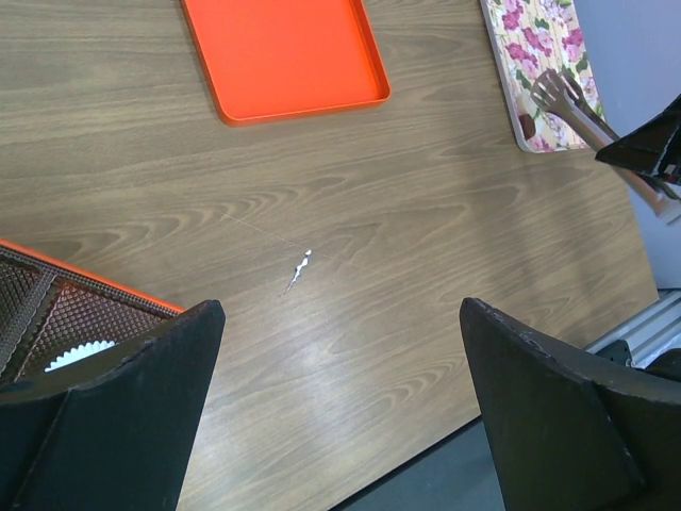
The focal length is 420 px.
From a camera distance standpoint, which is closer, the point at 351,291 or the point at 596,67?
the point at 351,291

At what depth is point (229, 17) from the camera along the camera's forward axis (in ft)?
1.353

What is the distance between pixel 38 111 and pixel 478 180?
1.550 feet

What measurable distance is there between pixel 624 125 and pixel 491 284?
470mm

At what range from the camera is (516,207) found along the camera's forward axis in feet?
1.877

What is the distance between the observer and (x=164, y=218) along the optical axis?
361mm

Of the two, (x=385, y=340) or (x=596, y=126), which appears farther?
(x=596, y=126)

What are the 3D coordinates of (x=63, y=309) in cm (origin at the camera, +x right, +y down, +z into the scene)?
(-21.0, 3.8, 30.8)

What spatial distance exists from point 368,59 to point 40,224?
1.230 feet

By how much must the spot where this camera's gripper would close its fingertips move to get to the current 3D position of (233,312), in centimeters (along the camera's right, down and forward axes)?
(-9.9, 3.1, 22.8)

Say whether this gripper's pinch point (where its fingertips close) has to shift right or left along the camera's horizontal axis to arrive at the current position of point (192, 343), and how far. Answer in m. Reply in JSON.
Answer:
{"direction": "left", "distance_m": 0.042}

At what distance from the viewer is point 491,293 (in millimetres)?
528

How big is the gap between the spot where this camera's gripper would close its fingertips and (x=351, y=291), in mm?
288

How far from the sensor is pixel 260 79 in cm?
42.0

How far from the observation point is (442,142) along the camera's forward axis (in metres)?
0.524

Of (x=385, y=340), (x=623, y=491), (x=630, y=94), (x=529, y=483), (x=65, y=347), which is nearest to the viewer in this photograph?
(x=623, y=491)

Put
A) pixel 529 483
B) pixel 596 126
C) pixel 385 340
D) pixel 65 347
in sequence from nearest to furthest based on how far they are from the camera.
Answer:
pixel 529 483 < pixel 65 347 < pixel 385 340 < pixel 596 126

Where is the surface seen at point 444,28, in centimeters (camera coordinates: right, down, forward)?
(13.4, -30.9, 55.4)

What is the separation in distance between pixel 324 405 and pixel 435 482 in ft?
0.534

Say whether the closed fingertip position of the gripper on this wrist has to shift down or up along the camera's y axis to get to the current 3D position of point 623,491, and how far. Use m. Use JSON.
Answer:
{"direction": "down", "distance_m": 0.020}

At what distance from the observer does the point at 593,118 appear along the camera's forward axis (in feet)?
1.695

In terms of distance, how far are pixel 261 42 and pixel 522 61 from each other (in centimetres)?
40.6

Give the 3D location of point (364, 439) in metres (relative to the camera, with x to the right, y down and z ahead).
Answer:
(0.021, 0.183, 0.421)

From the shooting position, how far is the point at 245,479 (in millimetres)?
363

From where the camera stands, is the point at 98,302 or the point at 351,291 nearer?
the point at 98,302

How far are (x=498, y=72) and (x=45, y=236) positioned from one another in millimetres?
585

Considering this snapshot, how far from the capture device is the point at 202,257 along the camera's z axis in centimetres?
37.2
